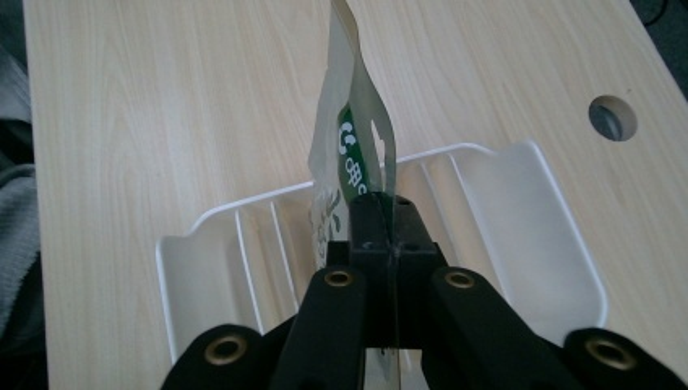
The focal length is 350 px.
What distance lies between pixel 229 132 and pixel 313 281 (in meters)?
0.27

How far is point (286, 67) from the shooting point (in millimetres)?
329

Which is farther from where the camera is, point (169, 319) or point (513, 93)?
point (513, 93)

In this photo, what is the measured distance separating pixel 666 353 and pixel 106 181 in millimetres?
485

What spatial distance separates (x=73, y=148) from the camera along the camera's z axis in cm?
29.6

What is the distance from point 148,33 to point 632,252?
1.591 ft

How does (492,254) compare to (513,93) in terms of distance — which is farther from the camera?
(513,93)

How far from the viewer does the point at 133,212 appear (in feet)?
0.94

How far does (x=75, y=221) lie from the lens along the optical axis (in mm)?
281

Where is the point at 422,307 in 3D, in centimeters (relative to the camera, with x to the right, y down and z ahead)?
(1.7, 2.5, 7.8)

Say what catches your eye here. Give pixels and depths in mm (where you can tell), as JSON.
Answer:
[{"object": "pouch", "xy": [349, 153]}, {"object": "ribbed tray", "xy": [560, 244], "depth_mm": 224}]

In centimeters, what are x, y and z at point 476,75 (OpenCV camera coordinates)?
(12.9, -11.6, 34.2)

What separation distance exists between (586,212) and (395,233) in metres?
0.31

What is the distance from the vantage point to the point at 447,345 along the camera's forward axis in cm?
6.3

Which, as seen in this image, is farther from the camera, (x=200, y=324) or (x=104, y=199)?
(x=104, y=199)

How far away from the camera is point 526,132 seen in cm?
33.2

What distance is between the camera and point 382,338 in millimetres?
81

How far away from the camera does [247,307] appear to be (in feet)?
0.90
